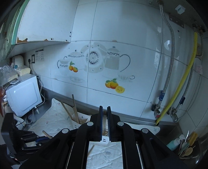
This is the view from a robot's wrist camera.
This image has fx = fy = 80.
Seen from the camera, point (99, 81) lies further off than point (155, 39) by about 15.8 cm.
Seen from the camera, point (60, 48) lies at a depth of 38.7 cm.
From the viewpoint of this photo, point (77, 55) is 37.7 cm away.
